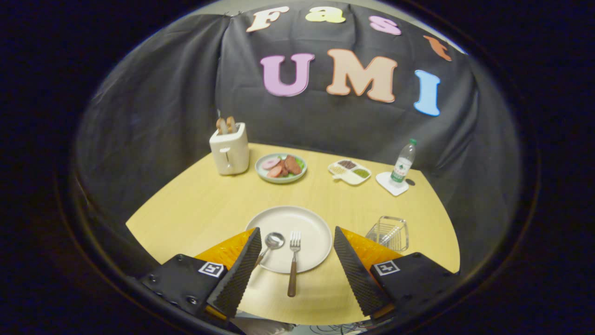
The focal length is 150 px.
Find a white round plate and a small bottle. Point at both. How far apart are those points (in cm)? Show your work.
White round plate: pixel (286, 179), depth ≈ 53.9 cm
Small bottle: pixel (406, 158), depth ≈ 49.2 cm
Difference across the image ≈ 47.3 cm
Depth difference = 53.9 - 49.2 = 4.7 cm
Distance = sqrt(difference across the image^2 + depth difference^2) = sqrt(47.3^2 + 4.7^2) = 47.5 cm
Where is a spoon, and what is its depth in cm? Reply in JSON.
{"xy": [273, 240], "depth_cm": 32.3}
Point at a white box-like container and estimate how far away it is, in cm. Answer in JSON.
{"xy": [230, 150], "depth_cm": 51.1}
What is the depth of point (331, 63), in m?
0.56
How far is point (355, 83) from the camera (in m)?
0.60
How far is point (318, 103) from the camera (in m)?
0.73
